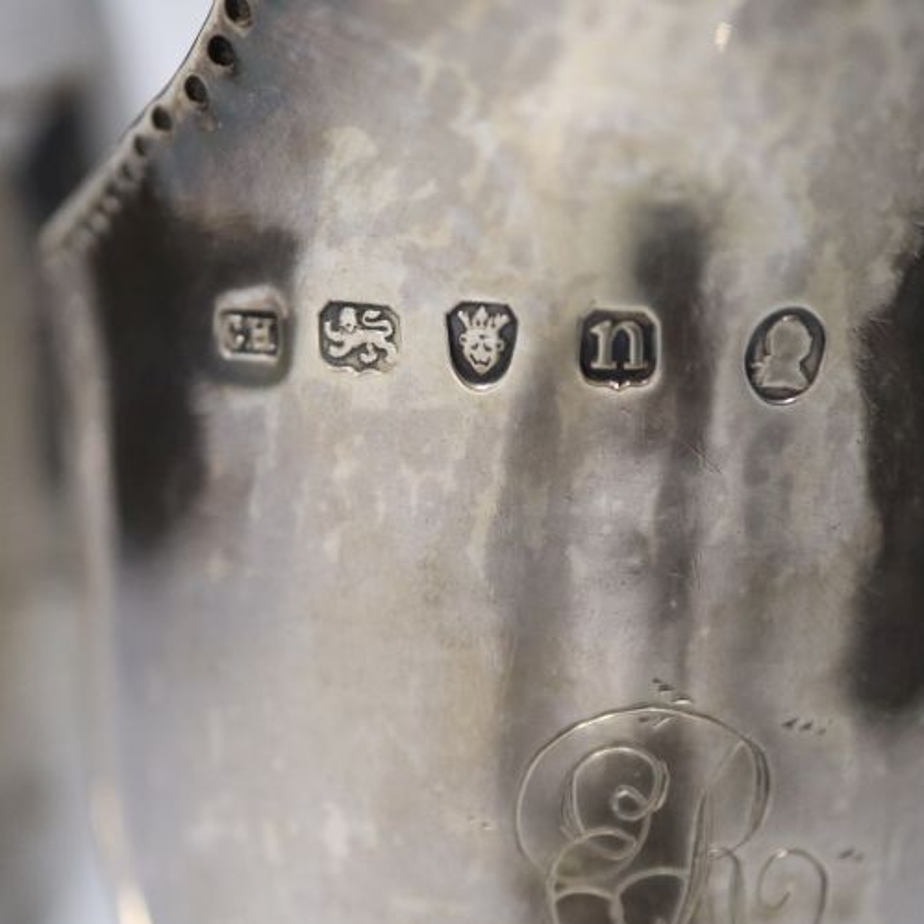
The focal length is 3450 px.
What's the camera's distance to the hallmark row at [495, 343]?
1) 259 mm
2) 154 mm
2) 154 mm
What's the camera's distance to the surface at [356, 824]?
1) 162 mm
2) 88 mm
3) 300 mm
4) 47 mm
1) 162 mm
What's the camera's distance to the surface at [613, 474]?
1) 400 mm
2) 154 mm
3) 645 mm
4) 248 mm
2) 154 mm
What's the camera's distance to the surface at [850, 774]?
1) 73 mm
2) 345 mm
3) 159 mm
3) 159 mm
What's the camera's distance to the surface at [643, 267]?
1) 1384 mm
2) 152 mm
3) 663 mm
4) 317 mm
2) 152 mm
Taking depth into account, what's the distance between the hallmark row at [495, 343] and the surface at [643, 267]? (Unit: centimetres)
0.7 cm
